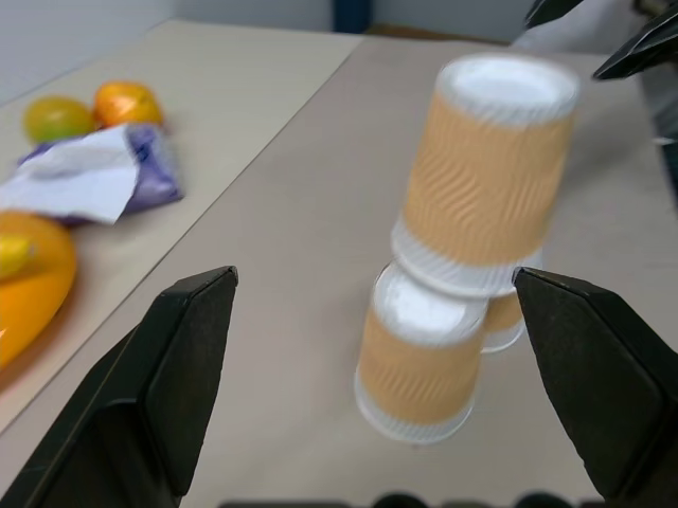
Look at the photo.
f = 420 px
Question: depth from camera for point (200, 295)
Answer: Estimated at 8 cm.

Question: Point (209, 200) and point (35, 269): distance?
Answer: Close to 15 cm.

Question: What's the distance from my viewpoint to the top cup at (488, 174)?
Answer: 15 cm, roughly.

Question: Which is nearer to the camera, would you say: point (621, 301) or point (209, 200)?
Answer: I'd say point (621, 301).

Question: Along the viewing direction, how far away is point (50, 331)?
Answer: About 29 cm from the camera.

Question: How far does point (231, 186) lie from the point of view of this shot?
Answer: Around 40 cm.

